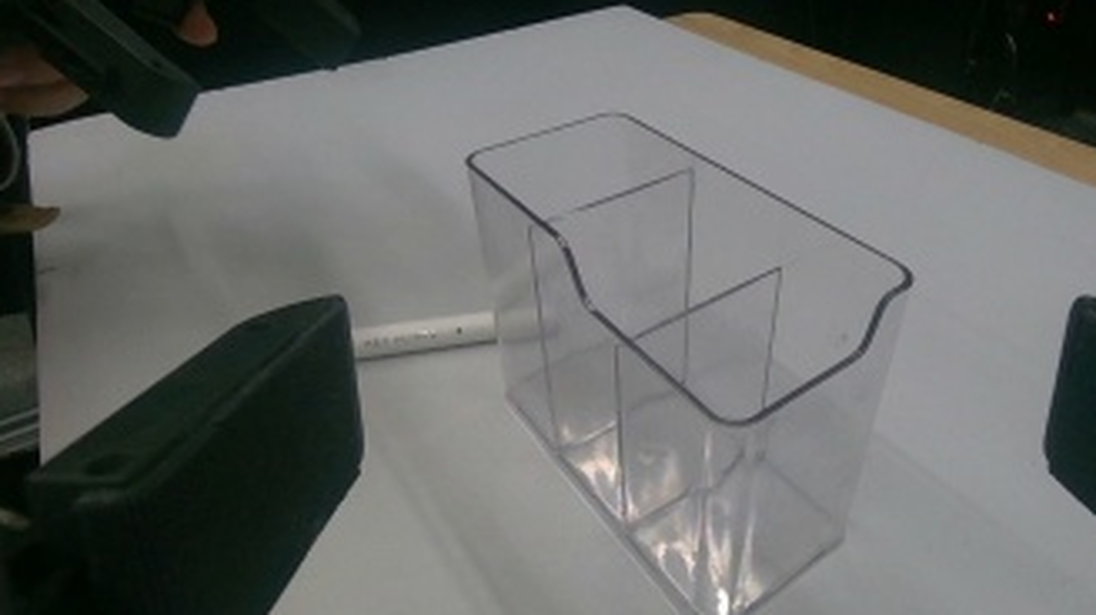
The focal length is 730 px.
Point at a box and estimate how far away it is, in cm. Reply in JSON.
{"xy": [696, 309], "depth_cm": 19.8}
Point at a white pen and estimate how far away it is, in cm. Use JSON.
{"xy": [449, 332], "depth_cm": 30.3}
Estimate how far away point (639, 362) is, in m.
0.174
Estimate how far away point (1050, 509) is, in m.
0.240
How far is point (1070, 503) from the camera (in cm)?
24.2
